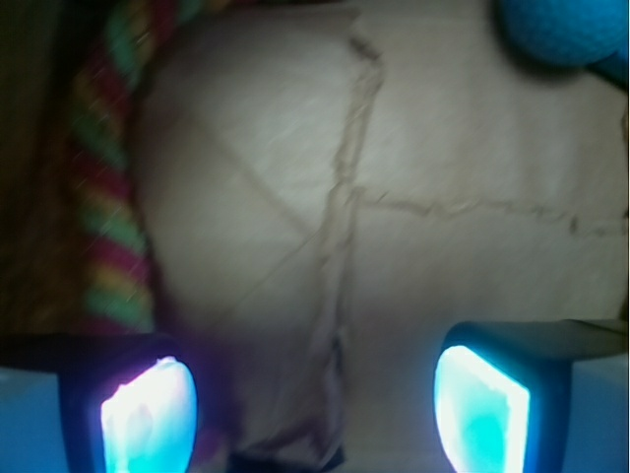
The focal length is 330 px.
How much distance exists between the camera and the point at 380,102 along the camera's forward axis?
100 mm

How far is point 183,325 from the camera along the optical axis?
11.2cm

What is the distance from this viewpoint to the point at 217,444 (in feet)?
0.37

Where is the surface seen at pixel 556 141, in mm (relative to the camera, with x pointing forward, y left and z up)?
(99, -83, 32)

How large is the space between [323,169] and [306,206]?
0.042 feet

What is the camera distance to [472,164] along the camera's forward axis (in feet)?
0.33

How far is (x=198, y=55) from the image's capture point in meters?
0.10

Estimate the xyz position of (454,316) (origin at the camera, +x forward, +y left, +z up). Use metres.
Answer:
(0.107, -0.052, -0.025)

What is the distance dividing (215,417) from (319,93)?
11.7 centimetres

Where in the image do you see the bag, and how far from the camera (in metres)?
[394,197], 0.103 metres

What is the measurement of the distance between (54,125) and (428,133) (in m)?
0.11

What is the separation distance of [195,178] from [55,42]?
55 millimetres

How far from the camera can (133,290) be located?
91 mm

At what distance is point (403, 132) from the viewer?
0.331ft

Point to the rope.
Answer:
(102, 187)

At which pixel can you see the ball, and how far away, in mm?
(565, 30), 76 mm

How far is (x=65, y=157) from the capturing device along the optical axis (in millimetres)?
93
